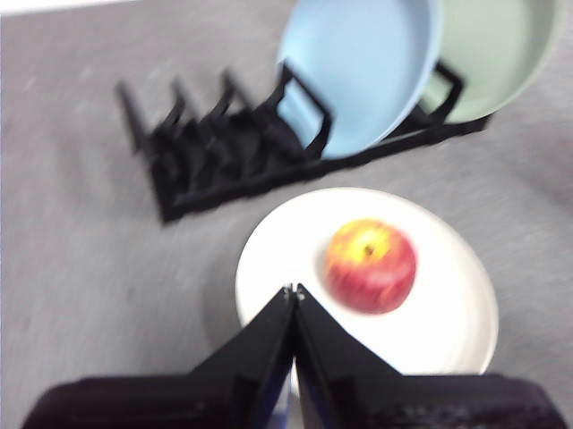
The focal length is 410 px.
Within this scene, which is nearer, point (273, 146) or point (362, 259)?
point (362, 259)

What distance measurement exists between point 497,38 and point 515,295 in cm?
28.1

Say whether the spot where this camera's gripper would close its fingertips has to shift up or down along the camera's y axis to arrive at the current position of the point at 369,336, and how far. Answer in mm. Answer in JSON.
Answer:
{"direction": "down", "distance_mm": 67}

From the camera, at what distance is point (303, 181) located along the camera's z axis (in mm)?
426

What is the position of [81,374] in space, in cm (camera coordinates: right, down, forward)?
(-14.7, 11.1, 28.3)

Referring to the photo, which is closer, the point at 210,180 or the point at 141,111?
the point at 210,180

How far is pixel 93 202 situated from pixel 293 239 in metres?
0.192

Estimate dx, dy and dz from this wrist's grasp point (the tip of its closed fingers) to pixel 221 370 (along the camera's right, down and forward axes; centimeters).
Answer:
(-1.4, 0.4, -5.2)

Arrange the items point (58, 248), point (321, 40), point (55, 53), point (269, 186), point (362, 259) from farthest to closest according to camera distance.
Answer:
point (55, 53) → point (321, 40) → point (269, 186) → point (58, 248) → point (362, 259)

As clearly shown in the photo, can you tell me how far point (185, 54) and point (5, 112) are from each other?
23.2 cm

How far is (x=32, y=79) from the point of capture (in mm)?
501

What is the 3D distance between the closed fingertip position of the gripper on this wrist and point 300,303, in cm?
2.0

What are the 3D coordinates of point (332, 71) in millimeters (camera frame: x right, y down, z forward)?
(43, -156, 443)

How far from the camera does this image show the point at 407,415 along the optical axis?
0.052m

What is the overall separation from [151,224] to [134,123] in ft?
0.297

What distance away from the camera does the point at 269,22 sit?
0.653 m

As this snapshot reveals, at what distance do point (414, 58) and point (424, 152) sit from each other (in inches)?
5.45

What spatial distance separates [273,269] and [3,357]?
0.668ft

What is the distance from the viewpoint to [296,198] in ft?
1.226

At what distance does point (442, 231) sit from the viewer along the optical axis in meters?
0.367

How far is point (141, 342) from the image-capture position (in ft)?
0.990

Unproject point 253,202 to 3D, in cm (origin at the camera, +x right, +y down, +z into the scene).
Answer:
(-3.9, -1.3, 40.3)

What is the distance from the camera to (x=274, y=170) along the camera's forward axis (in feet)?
1.329

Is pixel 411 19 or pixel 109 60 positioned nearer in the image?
pixel 411 19

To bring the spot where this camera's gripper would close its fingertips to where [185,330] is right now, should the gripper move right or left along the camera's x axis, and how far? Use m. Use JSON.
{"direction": "left", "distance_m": 0.082}

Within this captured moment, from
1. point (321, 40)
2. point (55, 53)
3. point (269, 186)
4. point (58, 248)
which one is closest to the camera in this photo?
point (58, 248)

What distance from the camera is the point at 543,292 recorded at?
357 millimetres
